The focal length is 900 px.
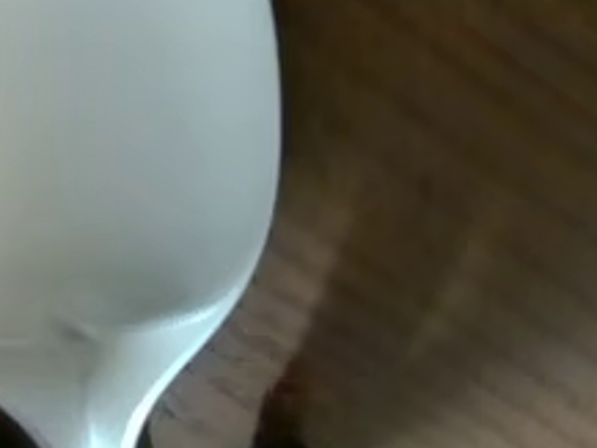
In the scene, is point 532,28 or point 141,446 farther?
point 141,446

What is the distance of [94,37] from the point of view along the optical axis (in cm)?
6.5

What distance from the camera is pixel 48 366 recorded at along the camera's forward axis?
0.265ft

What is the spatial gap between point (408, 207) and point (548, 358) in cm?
2.5

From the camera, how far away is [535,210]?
0.085 m

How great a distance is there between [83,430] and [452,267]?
38 mm

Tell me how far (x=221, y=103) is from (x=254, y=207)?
0.41 inches

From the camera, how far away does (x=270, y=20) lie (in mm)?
68

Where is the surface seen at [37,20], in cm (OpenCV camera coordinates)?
(-1.9, -1.5, 6.3)

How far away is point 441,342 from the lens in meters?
0.092

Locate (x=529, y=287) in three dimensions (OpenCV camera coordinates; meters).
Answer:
(0.021, 0.006, 0.090)

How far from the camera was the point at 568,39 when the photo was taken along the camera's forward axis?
7.6 cm

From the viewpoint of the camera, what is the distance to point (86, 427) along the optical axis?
86mm

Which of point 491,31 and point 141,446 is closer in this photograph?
point 491,31

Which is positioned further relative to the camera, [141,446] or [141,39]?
[141,446]

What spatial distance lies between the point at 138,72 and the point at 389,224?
2.8cm

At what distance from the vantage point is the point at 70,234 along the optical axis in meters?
0.073

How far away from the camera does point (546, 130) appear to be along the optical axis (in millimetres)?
80

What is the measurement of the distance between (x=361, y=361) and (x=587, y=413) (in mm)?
26

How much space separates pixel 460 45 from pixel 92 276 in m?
0.036

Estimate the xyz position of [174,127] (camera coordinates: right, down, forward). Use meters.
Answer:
(-0.010, -0.008, 0.070)
